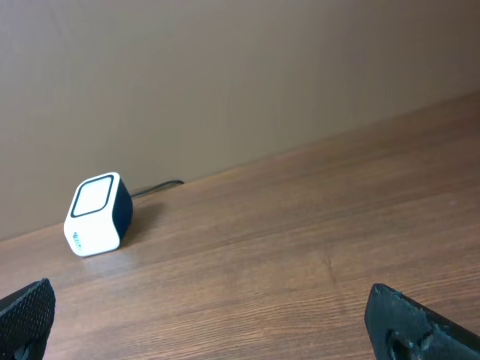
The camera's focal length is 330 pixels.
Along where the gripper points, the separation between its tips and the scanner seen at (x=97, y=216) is 35.1 centimetres.
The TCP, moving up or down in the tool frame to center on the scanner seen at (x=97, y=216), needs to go 18.6 centimetres down.
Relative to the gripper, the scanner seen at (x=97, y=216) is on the left.
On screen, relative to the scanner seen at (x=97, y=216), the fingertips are lower.
